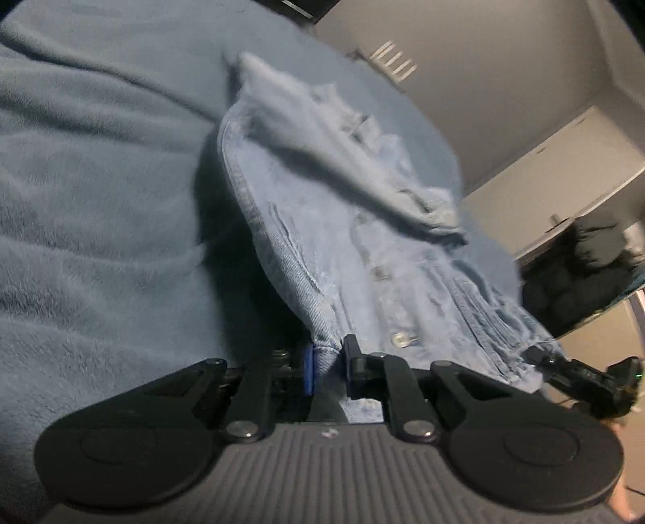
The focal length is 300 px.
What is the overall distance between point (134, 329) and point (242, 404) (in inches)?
5.29

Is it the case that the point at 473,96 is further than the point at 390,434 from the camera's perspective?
Yes

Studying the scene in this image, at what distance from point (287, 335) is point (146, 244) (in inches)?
5.33

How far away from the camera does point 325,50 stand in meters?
0.86

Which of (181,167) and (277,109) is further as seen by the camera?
(277,109)

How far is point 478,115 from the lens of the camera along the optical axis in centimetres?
225.7

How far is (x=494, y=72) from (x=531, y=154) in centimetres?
111.6

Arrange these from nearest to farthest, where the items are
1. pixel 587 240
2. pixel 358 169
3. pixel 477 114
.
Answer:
pixel 358 169
pixel 587 240
pixel 477 114

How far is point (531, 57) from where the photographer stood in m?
1.69

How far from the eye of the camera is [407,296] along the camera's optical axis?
1.307 ft

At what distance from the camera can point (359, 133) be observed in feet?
1.96

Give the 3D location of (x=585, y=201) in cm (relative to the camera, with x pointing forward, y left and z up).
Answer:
(194.6, -227.6, 63.3)

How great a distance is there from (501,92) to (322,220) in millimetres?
2715

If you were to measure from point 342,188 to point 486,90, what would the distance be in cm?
253.3

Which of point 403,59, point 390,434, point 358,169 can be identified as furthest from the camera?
point 403,59

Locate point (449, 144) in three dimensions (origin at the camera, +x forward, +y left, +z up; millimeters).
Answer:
(2515, -1099, 1191)

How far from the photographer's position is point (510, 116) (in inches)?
88.83

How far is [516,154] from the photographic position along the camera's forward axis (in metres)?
2.66

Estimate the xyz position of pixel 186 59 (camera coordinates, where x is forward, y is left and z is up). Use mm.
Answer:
(302, 200, 291)

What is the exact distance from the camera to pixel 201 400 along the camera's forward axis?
70mm

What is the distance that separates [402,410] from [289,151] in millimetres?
350

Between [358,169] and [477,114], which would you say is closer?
[358,169]

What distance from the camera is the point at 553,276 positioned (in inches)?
60.99
